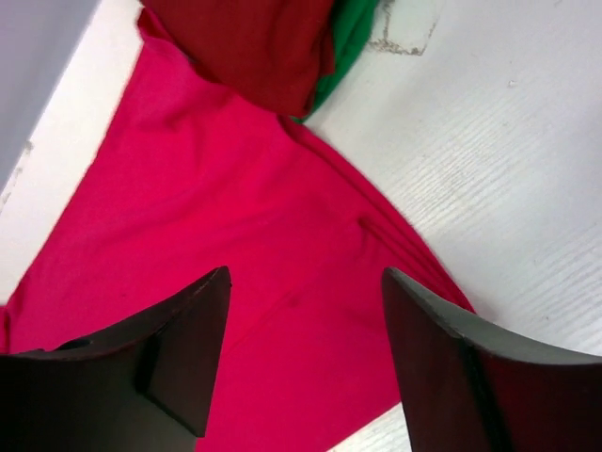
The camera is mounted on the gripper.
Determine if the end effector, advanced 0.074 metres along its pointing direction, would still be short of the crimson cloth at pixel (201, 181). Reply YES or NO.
YES.
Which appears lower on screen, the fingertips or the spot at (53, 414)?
The spot at (53, 414).
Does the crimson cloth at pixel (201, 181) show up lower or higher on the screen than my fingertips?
Higher.
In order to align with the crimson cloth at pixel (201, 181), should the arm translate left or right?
left
